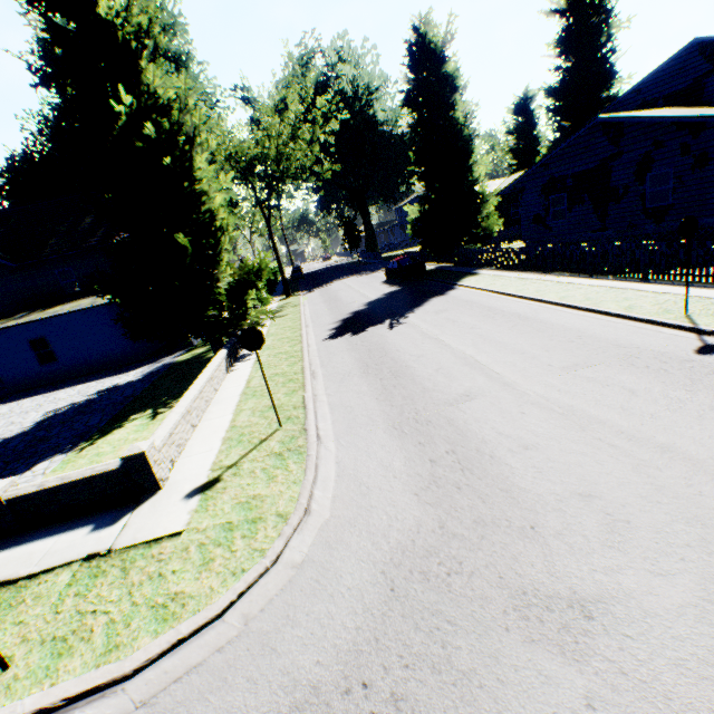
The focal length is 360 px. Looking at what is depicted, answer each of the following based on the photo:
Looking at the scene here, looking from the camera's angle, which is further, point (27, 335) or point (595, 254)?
point (27, 335)

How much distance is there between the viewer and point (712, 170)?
15383 mm

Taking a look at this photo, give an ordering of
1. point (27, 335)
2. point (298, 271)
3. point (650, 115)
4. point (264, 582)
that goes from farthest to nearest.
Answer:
1. point (298, 271)
2. point (27, 335)
3. point (650, 115)
4. point (264, 582)

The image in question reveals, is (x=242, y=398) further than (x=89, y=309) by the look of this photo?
No

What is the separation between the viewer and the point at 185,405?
28.6ft

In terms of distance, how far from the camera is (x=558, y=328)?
401 inches

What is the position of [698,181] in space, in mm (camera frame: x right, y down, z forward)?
(15183, -7802, 15852)

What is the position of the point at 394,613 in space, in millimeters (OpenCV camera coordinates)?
(378, 2589, 3609)

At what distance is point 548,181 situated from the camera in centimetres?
2139

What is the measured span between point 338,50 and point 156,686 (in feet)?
226

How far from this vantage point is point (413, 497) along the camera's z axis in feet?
16.7

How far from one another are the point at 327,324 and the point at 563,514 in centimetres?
1484

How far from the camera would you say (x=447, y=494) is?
16.4 feet

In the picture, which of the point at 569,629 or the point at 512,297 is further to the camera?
the point at 512,297

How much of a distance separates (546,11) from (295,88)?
1282 inches

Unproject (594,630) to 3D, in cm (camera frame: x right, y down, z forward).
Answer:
(205, 236, 308)

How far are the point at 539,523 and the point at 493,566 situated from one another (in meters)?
0.83

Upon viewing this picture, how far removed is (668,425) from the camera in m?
5.30

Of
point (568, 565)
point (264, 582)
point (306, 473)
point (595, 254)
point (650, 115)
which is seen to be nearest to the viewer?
point (568, 565)

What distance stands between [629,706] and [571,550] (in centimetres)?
135

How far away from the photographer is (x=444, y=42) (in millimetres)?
22656

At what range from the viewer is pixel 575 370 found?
25.5ft

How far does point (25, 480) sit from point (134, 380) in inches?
302
